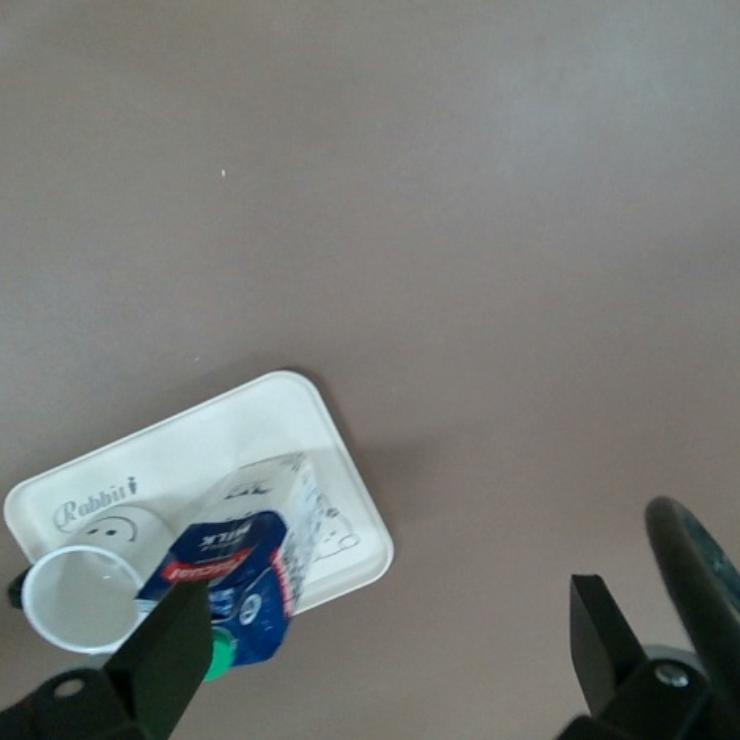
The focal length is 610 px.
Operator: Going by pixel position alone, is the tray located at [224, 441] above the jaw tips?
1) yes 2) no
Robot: 1
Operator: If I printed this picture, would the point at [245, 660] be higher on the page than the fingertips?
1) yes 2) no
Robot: 2
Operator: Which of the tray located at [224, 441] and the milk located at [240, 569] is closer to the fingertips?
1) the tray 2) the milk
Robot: 2
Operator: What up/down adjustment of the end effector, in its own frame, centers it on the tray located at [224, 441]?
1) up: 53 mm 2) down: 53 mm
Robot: 2
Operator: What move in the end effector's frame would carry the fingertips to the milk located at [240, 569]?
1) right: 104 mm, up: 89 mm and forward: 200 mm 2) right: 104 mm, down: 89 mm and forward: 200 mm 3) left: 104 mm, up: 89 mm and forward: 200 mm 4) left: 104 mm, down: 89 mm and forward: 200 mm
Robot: 4
